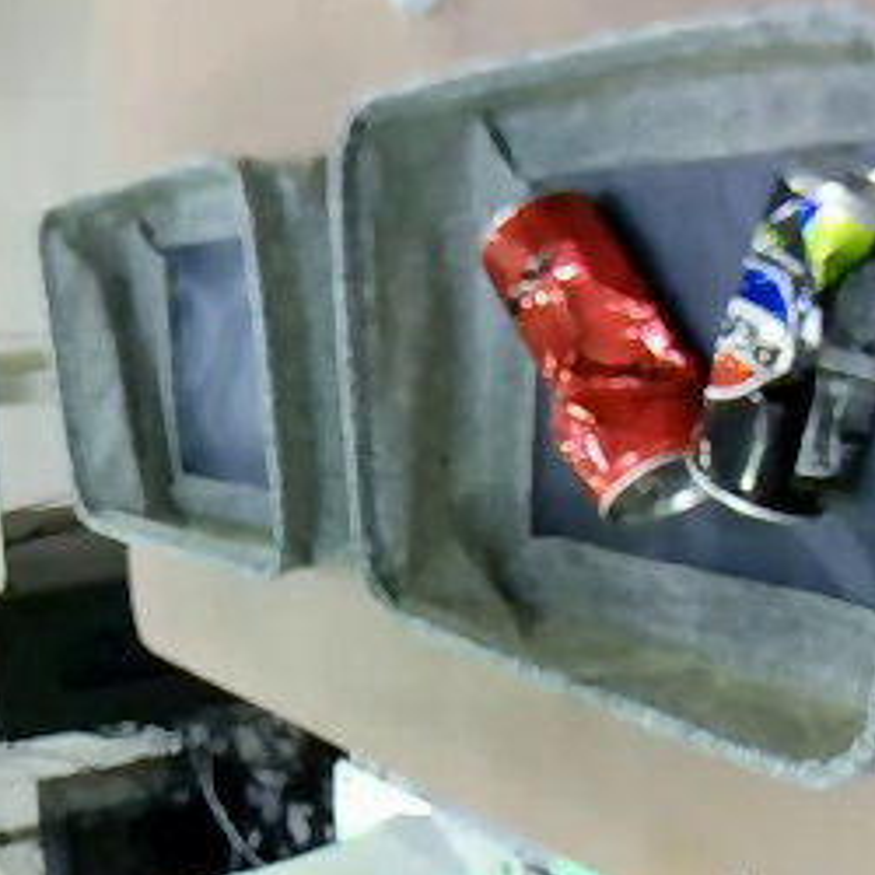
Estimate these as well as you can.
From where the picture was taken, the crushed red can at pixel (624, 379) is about 18 inches away.
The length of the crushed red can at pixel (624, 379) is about 5 inches.
